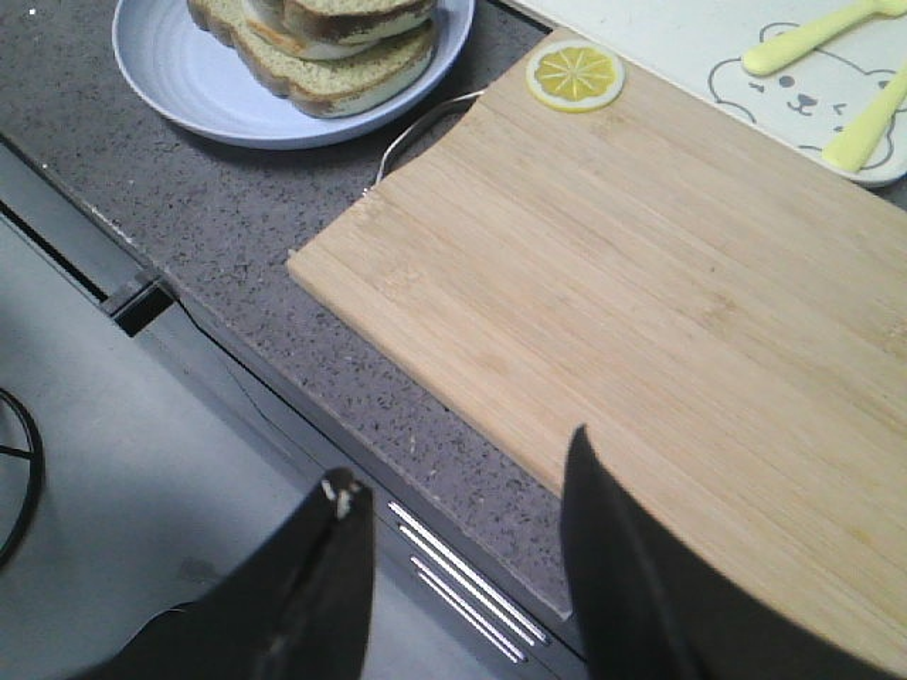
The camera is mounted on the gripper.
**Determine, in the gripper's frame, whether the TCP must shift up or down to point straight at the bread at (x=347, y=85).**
You'd move up.

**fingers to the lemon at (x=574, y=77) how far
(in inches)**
14.1 inches, roughly.

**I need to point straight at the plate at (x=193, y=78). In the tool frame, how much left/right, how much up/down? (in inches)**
You'd move 6.7 inches left and 2.4 inches up.

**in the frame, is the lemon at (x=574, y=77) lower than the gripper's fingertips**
No.

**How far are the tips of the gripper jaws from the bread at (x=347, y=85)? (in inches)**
About 13.9 inches straight-line.

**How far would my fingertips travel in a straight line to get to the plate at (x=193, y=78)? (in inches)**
It's 16.4 inches.

